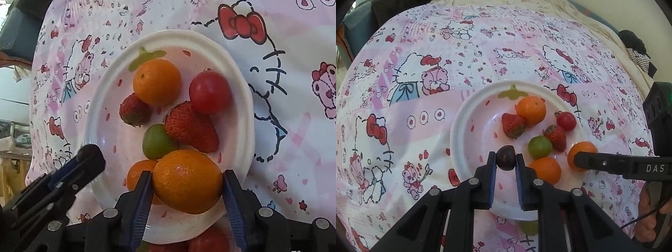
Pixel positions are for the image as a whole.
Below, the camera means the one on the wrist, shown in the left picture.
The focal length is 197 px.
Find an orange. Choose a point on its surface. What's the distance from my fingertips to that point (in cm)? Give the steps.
Where the fingertips would meet: at (188, 180), depth ≈ 12.9 cm
Orange: at (186, 180), depth ≈ 10.8 cm
Forward = object depth − fingertip depth = 10.8 − 12.9 = -2.1 cm
Right of the fingertips ≈ -0.1 cm
Down from the fingertips ≈ -0.6 cm
Total distance = √(forward² + right² + down²) = √((-2.1)² + (-0.1)² + (-0.6)²) = 2.2 cm
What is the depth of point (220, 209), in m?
0.124
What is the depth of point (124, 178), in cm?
20.9
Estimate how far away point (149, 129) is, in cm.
16.7
